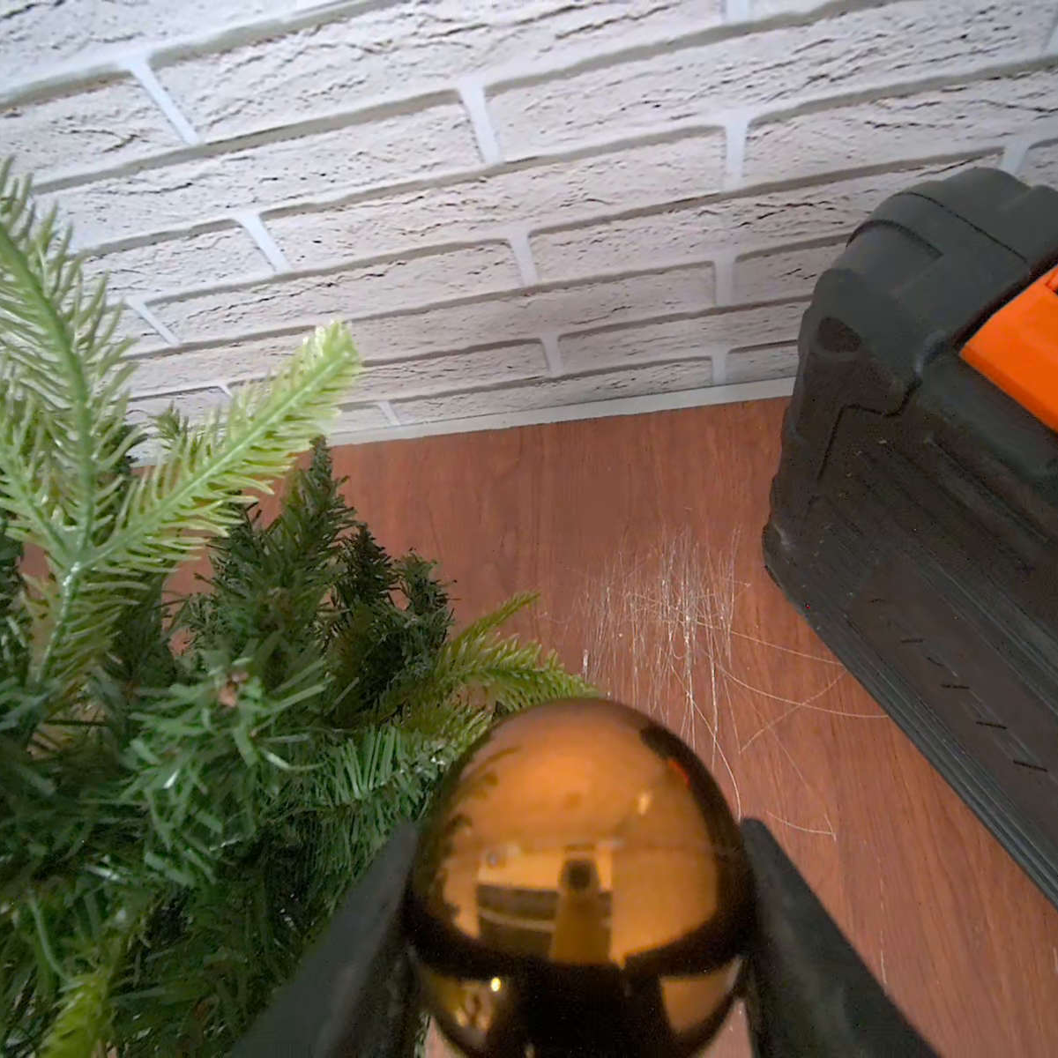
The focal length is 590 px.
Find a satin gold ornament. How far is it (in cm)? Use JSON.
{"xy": [639, 868], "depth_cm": 6.8}
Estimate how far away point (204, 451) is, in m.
0.125
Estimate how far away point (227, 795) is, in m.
0.137
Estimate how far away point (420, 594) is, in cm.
25.7
